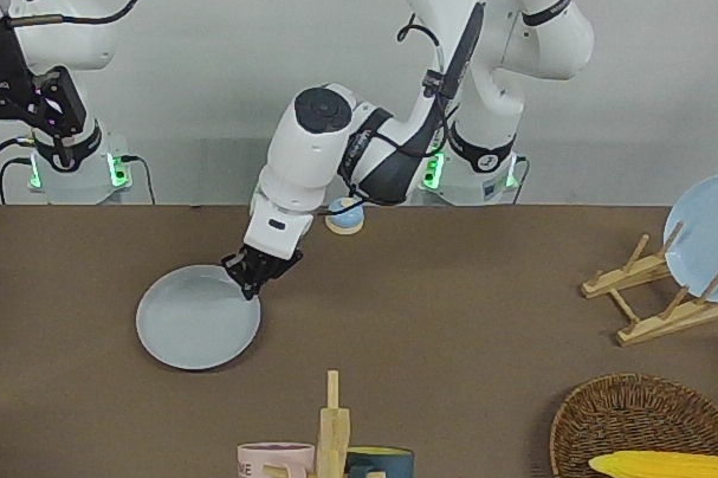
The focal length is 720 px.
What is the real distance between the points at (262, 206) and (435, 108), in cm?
24.5
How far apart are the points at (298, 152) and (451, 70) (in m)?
0.21
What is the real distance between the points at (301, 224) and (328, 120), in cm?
14.4
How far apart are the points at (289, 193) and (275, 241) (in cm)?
6.2
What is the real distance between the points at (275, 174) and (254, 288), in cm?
24.5
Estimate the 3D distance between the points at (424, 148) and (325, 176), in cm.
13.2
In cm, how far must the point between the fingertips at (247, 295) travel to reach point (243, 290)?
2.4
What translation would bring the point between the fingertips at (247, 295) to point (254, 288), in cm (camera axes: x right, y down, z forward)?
1.2, -0.9, -2.2
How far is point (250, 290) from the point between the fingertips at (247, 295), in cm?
2.8
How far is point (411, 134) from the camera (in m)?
0.90
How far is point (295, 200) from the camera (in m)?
0.91
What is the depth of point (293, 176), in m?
0.87
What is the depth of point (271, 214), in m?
0.92
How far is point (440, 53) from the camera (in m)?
0.87
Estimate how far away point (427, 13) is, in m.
0.85
